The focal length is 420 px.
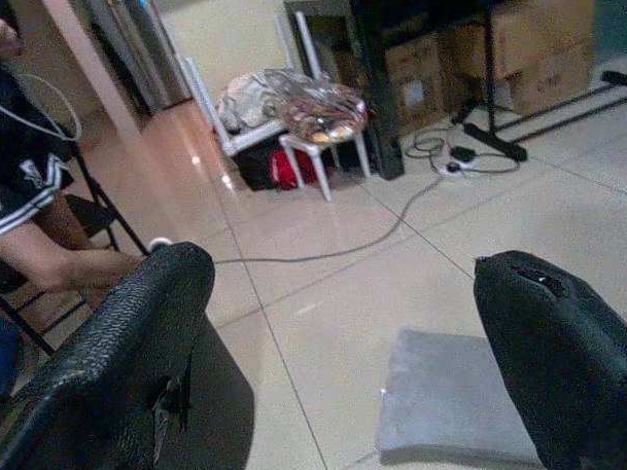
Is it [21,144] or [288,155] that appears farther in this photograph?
[288,155]

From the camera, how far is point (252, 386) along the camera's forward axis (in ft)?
3.67

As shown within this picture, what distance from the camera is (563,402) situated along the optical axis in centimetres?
7.1

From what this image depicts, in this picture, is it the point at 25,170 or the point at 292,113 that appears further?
the point at 292,113

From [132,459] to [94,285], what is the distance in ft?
3.81

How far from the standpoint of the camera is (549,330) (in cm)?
7.1

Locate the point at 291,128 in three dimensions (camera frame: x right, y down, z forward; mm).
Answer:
(-80, -411, 1610)

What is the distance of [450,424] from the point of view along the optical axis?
2.599 ft

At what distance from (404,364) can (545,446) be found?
0.87 m

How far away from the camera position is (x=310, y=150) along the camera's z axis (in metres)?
1.58

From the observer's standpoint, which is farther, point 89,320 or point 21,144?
point 21,144

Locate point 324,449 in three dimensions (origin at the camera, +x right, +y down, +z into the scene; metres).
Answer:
(0.026, 0.480, 0.935)

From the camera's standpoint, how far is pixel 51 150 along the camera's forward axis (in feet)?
3.44

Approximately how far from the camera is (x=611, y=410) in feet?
0.20

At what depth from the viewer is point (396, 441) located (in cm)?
82.1

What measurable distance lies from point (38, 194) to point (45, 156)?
0.10m

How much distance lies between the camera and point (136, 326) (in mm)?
66

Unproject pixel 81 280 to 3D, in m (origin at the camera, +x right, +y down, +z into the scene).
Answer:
(-0.579, 0.113, 1.048)

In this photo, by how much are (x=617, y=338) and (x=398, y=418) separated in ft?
2.80

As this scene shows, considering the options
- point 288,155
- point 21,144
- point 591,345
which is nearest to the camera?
point 591,345

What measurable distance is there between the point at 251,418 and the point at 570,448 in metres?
1.07

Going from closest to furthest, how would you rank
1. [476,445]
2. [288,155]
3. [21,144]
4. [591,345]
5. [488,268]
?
[591,345] → [488,268] → [476,445] → [21,144] → [288,155]

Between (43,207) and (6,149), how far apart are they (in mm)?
150
